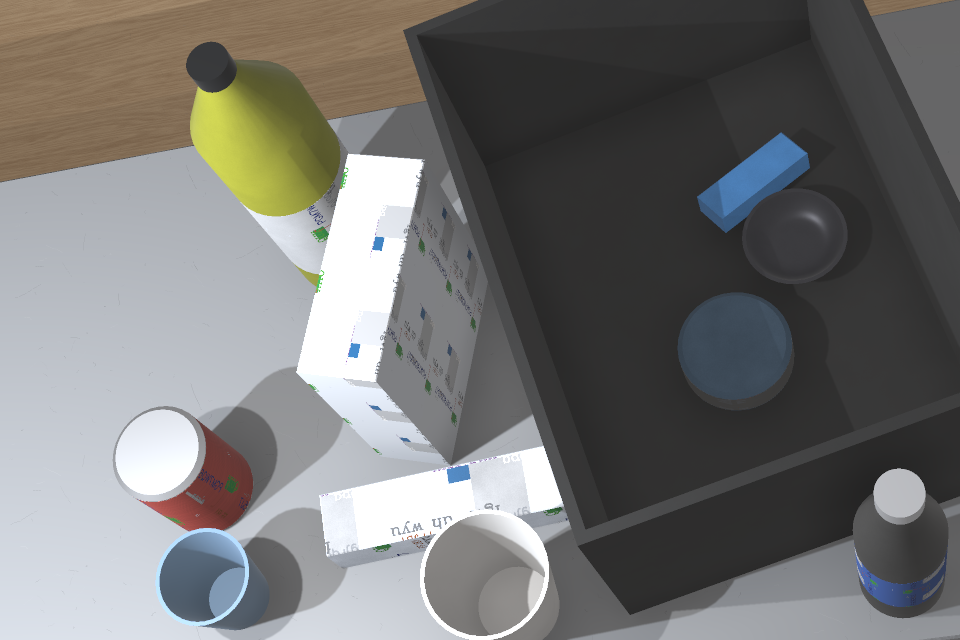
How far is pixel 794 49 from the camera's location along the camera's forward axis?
140.0 centimetres

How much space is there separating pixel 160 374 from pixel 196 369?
0.032 m

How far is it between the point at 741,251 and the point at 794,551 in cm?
24.4

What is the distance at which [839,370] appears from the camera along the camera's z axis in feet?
4.256

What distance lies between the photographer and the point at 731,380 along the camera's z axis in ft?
4.190

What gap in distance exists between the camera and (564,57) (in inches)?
51.74

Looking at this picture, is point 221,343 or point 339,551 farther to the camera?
point 221,343

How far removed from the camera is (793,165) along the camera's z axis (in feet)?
4.387

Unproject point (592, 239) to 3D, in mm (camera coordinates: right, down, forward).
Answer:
(90, -64, 1381)

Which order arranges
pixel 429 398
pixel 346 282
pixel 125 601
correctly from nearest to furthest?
pixel 346 282 → pixel 429 398 → pixel 125 601

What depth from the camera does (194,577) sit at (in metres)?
1.327

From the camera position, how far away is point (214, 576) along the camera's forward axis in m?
1.348

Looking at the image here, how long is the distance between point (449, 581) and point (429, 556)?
45mm

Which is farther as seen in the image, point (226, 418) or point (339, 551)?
point (226, 418)

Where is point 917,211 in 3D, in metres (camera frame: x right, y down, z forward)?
(0.306, -0.076, 1.210)

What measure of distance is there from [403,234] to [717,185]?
285mm

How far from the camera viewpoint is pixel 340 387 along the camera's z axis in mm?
1188
